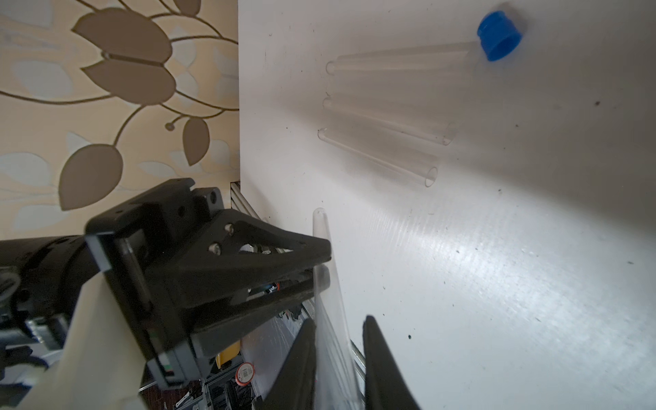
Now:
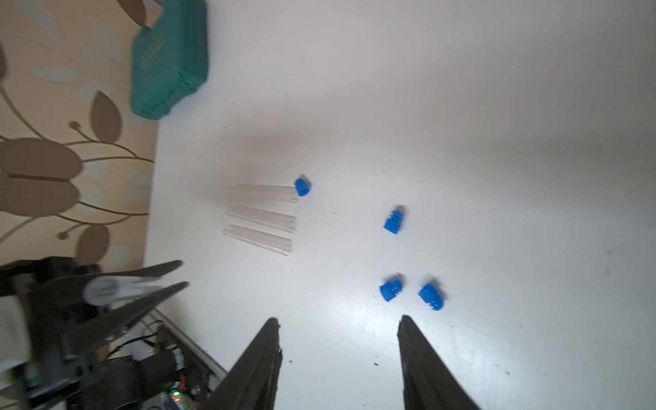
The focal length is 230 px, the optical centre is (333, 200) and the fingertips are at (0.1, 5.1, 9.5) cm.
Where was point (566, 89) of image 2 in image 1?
out of view
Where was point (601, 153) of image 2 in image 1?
out of view
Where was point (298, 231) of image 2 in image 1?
[460, 139]
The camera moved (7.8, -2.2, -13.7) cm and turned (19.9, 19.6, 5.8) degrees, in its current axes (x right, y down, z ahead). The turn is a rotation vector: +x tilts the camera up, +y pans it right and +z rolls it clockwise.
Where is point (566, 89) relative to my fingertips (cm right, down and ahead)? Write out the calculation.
Same point in image 1: out of view, so can't triangulate
Estimated depth ~ 17.8 cm
Right of the camera ~ 18.1 cm
Down from the camera ~ -8.1 cm
Offset = (right, down, depth) - fingertips = (18.1, -8.1, 17.8) - (0.1, 5.1, 9.5) = (18.0, -13.2, 8.3) cm
Between the fingers? no
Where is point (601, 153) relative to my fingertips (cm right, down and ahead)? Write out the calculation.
Same point in image 1: out of view, so can't triangulate
Estimated depth ~ 16.6 cm
Right of the camera ~ 19.5 cm
Down from the camera ~ -3.2 cm
Offset = (right, down, depth) - fingertips = (19.5, -3.2, 16.6) - (0.1, 5.1, 9.5) = (19.4, -8.3, 7.1) cm
Between the fingers? no
